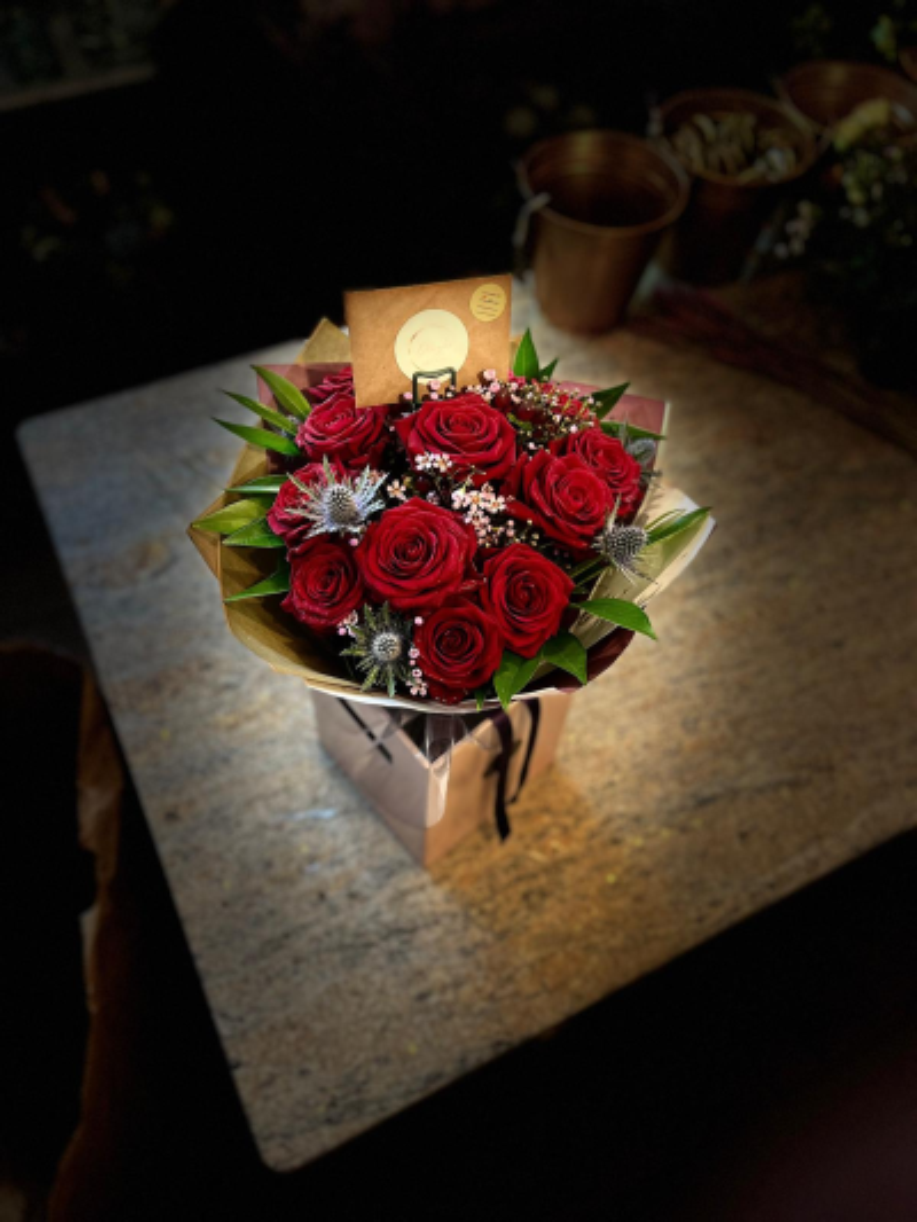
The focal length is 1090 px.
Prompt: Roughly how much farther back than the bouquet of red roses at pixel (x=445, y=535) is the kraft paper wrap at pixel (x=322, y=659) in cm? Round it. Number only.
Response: 10

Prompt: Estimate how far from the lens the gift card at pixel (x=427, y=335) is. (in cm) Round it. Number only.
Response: 74

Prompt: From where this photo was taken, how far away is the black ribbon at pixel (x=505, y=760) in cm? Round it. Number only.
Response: 87

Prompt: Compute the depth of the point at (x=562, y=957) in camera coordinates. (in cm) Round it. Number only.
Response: 92

